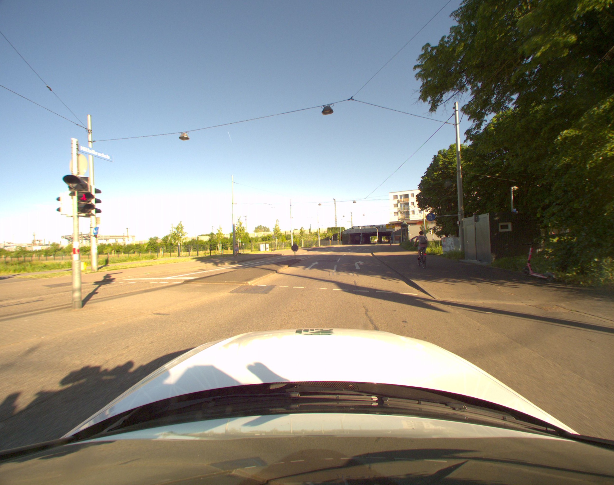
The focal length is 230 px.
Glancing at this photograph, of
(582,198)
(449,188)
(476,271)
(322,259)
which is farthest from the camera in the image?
(449,188)

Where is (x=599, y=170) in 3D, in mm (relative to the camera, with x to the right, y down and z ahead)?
(8572, -2085, 6836)

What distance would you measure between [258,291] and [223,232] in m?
43.5

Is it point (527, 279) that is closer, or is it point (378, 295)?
point (378, 295)

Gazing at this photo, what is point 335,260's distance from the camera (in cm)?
1939

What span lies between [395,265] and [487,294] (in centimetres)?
721

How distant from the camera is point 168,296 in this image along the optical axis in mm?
6697

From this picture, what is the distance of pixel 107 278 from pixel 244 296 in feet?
37.4

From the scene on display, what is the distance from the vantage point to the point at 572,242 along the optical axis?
7.26 meters

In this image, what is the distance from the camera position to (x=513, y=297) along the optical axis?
19.7 feet

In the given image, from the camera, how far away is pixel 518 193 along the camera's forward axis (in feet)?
72.8

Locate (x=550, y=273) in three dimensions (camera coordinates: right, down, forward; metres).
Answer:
(7.54, 1.00, 7.23)

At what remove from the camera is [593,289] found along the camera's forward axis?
586 cm

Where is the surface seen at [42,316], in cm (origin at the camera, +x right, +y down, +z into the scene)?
(-584, 161, 499)

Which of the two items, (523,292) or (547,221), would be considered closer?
(523,292)

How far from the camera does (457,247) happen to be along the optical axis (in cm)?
1621

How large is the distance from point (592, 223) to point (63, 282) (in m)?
21.9

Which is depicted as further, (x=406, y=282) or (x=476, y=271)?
(x=476, y=271)

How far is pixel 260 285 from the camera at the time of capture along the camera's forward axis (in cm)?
834

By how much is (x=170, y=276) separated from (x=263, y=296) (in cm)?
966

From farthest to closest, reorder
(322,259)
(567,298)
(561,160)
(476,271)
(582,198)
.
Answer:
(322,259) > (476,271) > (582,198) > (561,160) > (567,298)

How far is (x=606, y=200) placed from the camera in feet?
18.3

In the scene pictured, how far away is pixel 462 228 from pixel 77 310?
1863 cm
